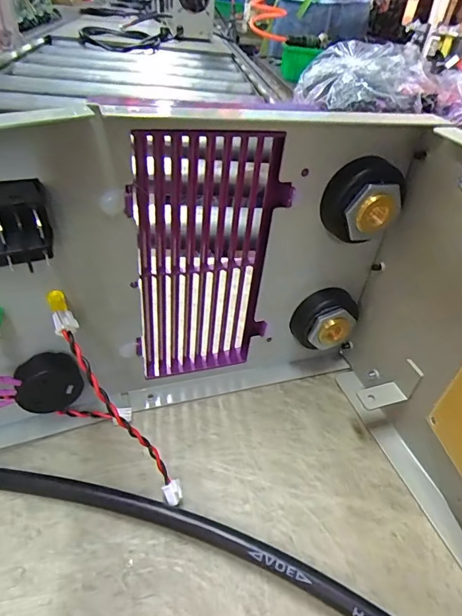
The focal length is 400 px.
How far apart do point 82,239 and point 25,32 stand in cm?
137.6

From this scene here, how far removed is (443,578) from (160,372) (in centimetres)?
16.1

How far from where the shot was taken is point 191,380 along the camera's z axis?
236 mm

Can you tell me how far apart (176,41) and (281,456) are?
1.518 m

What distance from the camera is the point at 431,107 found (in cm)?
72.2

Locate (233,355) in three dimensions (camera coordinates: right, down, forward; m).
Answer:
(0.002, 0.028, 0.240)

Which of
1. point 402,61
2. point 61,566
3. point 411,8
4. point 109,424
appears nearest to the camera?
point 61,566

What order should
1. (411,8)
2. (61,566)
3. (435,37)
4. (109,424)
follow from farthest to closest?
(411,8)
(435,37)
(109,424)
(61,566)

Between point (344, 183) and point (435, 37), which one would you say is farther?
point (435, 37)

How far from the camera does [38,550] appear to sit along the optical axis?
16.1 centimetres

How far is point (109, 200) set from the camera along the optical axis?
0.151m

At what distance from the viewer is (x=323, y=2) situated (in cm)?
143.2

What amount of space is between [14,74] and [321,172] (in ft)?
2.945

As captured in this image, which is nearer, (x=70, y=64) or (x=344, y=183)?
(x=344, y=183)

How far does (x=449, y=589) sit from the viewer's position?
0.166 metres

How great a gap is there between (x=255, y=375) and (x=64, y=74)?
36.97 inches

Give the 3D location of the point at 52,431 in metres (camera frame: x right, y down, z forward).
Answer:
(-0.088, 0.061, 0.198)

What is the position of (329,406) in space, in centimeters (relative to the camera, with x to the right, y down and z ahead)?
(5.7, 5.8, 23.3)

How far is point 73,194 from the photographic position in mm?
145

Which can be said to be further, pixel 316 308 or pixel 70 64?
pixel 70 64

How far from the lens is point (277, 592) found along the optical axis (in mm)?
159

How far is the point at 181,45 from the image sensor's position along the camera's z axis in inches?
52.16

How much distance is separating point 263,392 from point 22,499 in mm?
131
